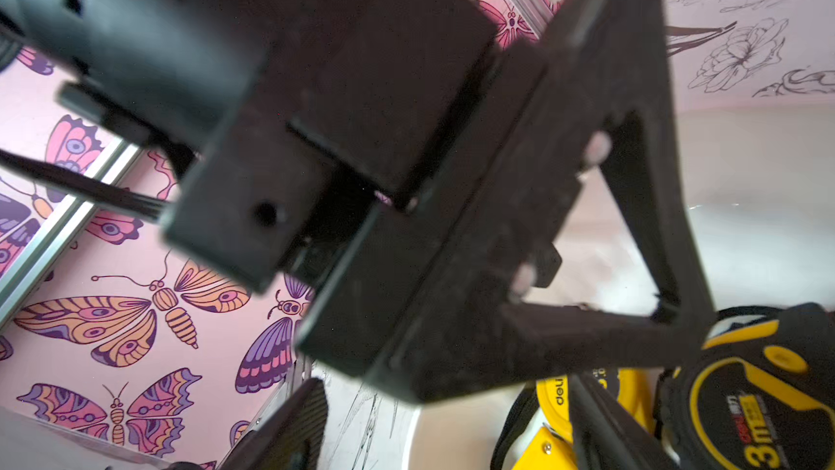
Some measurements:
1. Please report the distance between the fingertips and the black tape measure. (Unit: centimetres) Number only.
11.6
